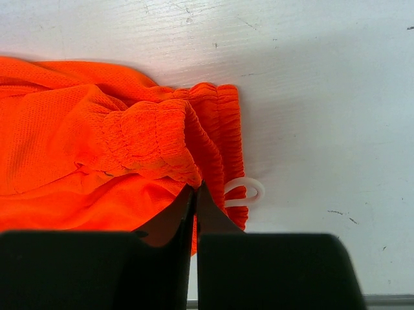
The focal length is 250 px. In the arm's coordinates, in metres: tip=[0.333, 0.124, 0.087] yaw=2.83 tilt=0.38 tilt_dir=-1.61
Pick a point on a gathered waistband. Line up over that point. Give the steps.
Gathered waistband: at (220, 129)
Going straight down, the gripper lands at: (201, 165)
Offset right in the picture ≈ 0.010 m
Offset up in the picture ≈ 0.015 m
Picture right, in the arm's axes = (cos(yaw), sin(yaw)) = (cos(2.83), sin(2.83)) = (-0.952, 0.307)
Picture up, in the arm's axes = (-sin(yaw), cos(yaw)) = (-0.307, -0.952)
Move = offset right × picture right + offset up × picture up = 0.010 × (-0.952, 0.307) + 0.015 × (-0.307, -0.952) = (-0.014, -0.011) m
New position = tip + move = (0.333, 0.124) + (-0.014, -0.011) = (0.319, 0.113) m
Length of the move = √((-0.014)² + (-0.011)²) = 0.018 m
Already lined up (within 0.02 m)? 0.018 < 0.02, so yes
